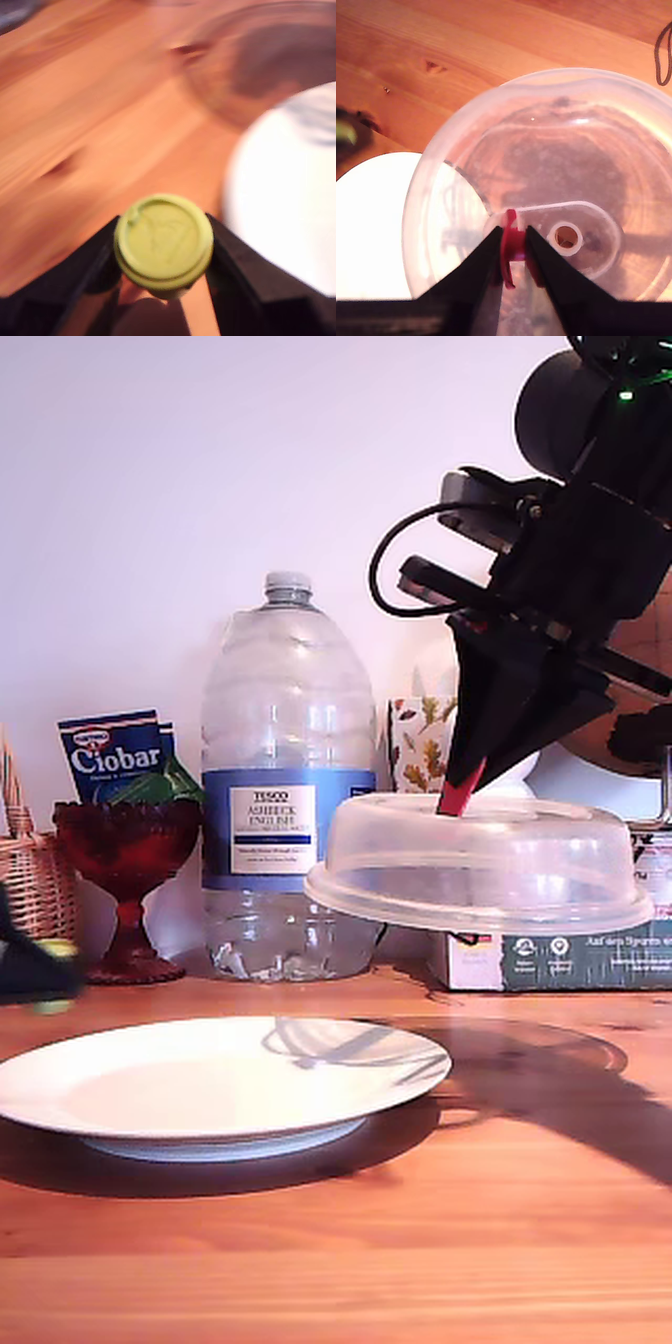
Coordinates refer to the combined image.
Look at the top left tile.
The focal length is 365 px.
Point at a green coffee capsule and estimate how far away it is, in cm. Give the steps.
Location: (163, 241)
Edge pixels: (128, 278), (199, 208)
Size in the image = sqrt((199 - 128)^2 + (278 - 208)^2) = 100 px
Physical size: about 3.0 cm
Depth = focal length * physical size / size in the image = 365 * 3.0 / 100 = 10.9 cm
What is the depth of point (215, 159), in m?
0.21
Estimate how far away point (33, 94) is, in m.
0.28
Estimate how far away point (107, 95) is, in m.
0.27
